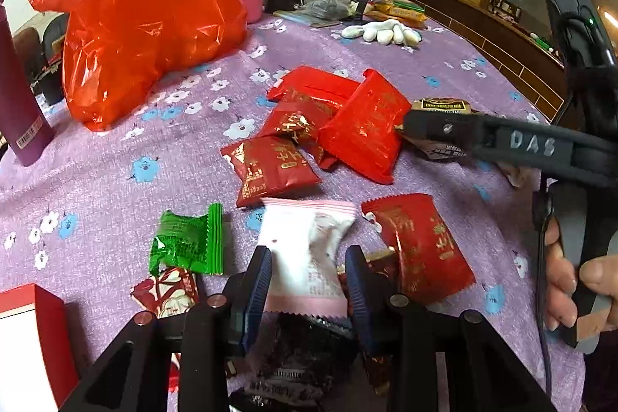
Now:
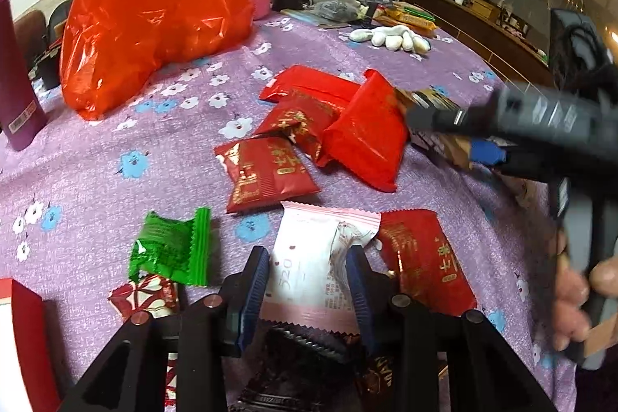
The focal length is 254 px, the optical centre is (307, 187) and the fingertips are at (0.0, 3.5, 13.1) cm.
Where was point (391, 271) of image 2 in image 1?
[391, 247]
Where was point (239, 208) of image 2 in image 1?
[248, 202]
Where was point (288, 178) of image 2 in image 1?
[291, 172]
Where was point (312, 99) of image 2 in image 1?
[311, 100]
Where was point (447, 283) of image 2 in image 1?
[445, 260]
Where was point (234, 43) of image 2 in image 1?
[230, 48]
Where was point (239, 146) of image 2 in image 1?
[243, 145]
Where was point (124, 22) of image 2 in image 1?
[123, 35]
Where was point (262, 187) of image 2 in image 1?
[267, 181]
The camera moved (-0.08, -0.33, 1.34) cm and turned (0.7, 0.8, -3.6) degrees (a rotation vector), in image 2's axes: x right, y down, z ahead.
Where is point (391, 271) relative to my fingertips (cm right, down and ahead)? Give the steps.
Same point in image 1: (391, 247)
Lens distortion: too large to triangulate
Depth ≈ 12.8 cm
Right of the camera ≈ 4.6 cm
Down from the camera ≈ 4.6 cm
From the fingertips = (right, down, depth) - fingertips = (4.6, 4.6, 12.8) - (0.0, 3.5, 13.1) = (4.6, 1.1, -0.3) cm
Is that point where the fingertips would close? maybe
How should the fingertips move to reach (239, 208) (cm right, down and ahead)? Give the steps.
Same point in image 1: (248, 202)
Lens distortion: small
With the camera's turn undone = (248, 202) rotated by (-0.7, -0.8, 3.6) degrees = (243, 201)
Parallax in y = 201 - 208 = -7 px, too small to triangulate
Depth ≈ 13.8 cm
Right of the camera = (x - centre x) * depth / focal length = (239 - 307) * 13.8 / 254 = -3.7 cm
Down from the camera = (y - centre y) * depth / focal length = (208 - 187) * 13.8 / 254 = 1.1 cm
From the fingertips = (right, down, depth) - fingertips = (-3.7, 1.1, 13.8) - (0.0, 3.5, 13.1) = (-3.7, -2.4, 0.7) cm
Is that point where the fingertips would close? no
